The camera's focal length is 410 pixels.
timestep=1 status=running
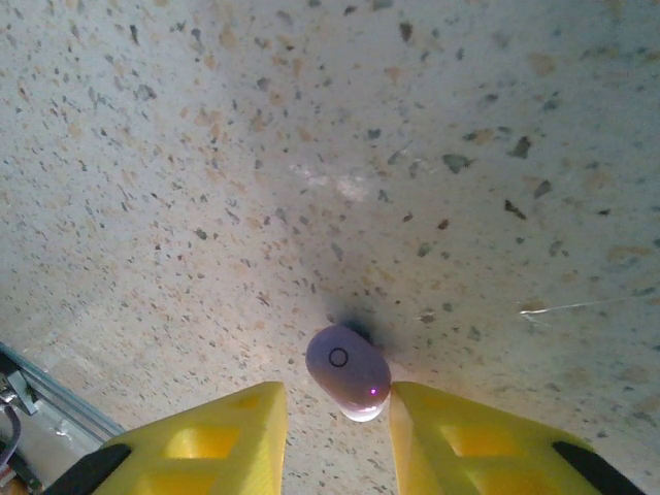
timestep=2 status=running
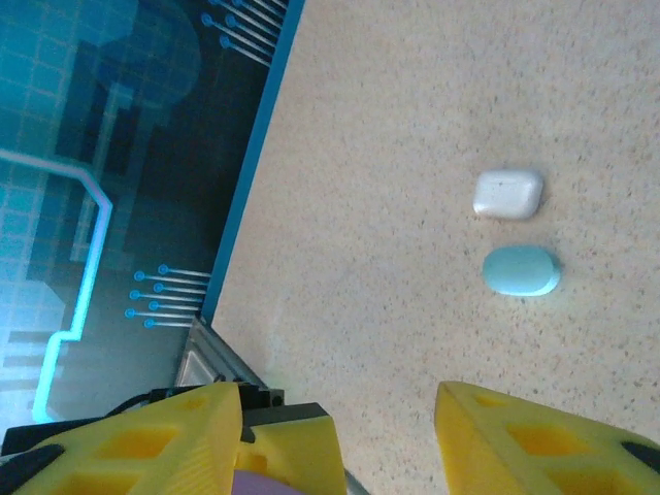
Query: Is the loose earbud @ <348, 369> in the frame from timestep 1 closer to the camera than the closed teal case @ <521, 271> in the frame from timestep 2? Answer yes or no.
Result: Yes
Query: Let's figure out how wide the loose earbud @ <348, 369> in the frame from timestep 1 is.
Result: 0.015 metres
